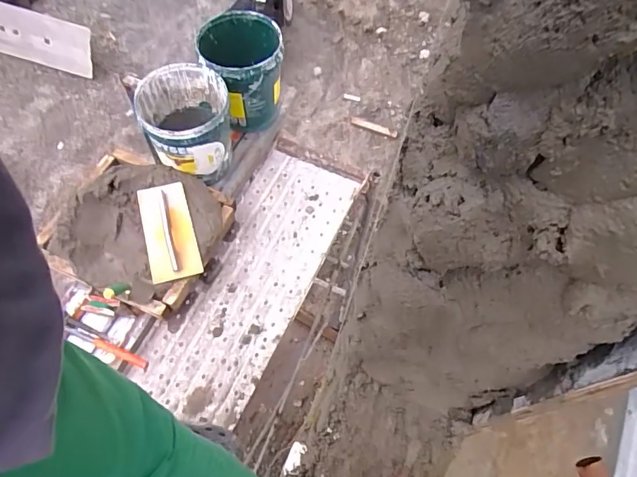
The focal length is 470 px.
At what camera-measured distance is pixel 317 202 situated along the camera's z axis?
1.822m

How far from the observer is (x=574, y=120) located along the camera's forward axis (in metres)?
0.219

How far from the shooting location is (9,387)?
190 millimetres

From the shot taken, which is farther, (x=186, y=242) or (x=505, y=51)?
(x=186, y=242)

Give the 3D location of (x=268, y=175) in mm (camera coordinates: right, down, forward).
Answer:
(-201, -243, 1864)

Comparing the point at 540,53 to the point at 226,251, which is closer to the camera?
the point at 540,53

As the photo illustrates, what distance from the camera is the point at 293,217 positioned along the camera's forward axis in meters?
1.795

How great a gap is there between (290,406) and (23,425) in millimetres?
2720

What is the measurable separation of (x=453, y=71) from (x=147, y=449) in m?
0.357

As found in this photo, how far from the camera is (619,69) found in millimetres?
200

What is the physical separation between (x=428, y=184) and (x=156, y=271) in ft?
4.251

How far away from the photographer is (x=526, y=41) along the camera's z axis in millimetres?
196

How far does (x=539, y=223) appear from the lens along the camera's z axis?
0.907 ft

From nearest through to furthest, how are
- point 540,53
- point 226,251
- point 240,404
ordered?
point 540,53, point 240,404, point 226,251

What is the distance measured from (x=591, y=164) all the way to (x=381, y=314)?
29.2cm

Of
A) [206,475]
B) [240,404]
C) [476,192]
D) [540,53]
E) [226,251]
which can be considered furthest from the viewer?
[226,251]

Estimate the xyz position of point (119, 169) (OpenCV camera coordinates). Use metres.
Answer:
(-0.698, -0.240, 1.643)

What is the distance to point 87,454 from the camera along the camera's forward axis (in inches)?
13.19

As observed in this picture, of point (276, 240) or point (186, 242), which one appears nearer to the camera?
point (186, 242)

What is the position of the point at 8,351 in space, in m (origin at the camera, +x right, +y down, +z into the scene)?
(-0.125, 0.045, 0.181)

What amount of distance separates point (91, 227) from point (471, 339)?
1.443m

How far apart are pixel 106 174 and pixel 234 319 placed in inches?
25.78

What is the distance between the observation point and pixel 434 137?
0.304m
